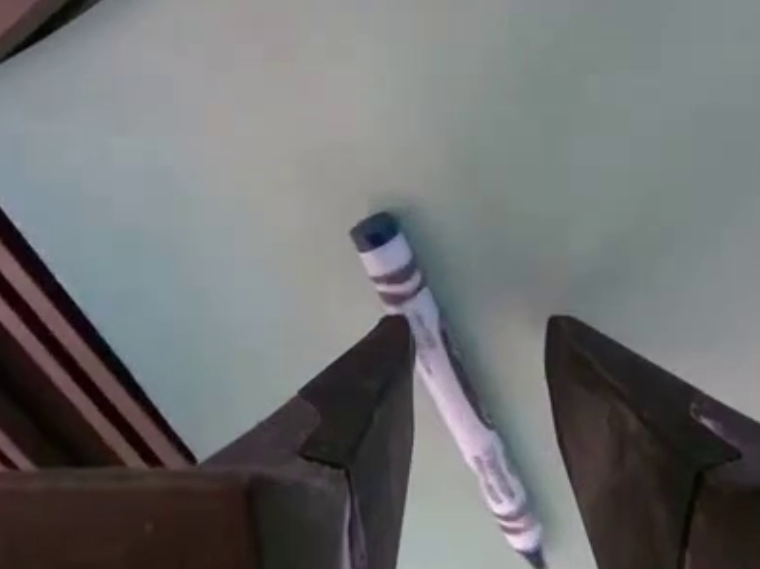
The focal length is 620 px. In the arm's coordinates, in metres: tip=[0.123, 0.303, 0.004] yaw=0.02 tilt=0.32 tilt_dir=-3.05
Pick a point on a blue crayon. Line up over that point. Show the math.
Blue crayon: at (442, 391)
Where the gripper would land: (482, 342)
Gap right in the picture ≈ -0.006 m
Gap up in the picture ≈ -0.010 m
Picture right, in the arm's axes = (cos(yaw), sin(yaw)) = (cos(0.02), sin(0.02)) = (1.000, 0.020)
Picture up, in the arm's axes = (-sin(yaw), cos(yaw)) = (-0.020, 1.000)
Move = gap right × picture right + gap up × picture up = -0.006 × (1.000, 0.020) + (-0.010) × (-0.020, 1.000) = (-0.006, -0.010) m
New position = tip + move = (0.123, 0.303) + (-0.006, -0.010) = (0.117, 0.293) m
Length of the move = √((-0.006)² + (-0.010)²) = 0.012 m
Already lined up (within 0.02 m)? 0.012 < 0.02, so yes
